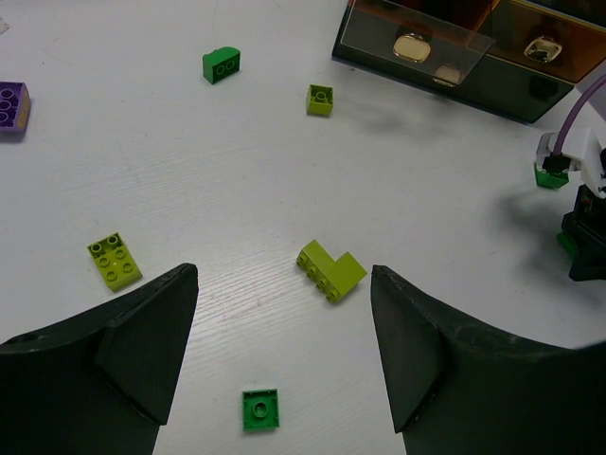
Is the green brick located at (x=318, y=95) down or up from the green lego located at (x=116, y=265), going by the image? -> Up.
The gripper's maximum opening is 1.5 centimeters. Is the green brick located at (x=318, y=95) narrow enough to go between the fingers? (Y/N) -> N.
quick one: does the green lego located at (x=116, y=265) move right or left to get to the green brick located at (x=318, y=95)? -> Right.
